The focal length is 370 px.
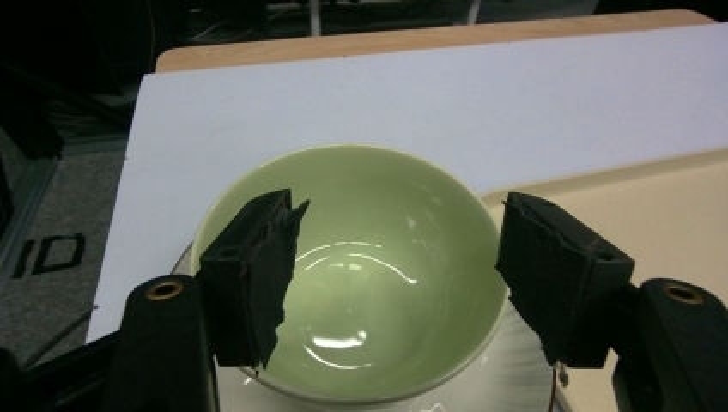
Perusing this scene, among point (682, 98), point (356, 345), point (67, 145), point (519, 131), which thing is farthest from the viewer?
point (67, 145)

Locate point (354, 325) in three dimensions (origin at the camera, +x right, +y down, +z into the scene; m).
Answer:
(-0.005, 0.062, 0.195)

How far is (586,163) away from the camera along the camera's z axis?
0.976ft

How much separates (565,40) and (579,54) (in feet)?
0.120

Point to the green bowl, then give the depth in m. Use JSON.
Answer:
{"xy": [361, 275], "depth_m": 0.215}

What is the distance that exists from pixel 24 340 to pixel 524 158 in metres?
1.016

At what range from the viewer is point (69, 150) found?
1157 millimetres

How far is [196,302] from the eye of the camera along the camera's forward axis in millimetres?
64

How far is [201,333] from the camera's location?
58 mm

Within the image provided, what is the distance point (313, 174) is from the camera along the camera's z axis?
18.7 centimetres

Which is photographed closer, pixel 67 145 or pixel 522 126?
pixel 522 126

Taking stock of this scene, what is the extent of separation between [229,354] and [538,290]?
0.068 metres

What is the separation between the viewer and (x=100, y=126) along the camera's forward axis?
1175mm

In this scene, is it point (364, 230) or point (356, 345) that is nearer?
point (356, 345)

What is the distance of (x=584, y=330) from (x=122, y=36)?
142.4cm

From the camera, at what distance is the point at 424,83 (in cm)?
36.8

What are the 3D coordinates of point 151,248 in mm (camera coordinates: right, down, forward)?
(-130, 25, 226)

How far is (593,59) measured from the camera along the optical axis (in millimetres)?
421
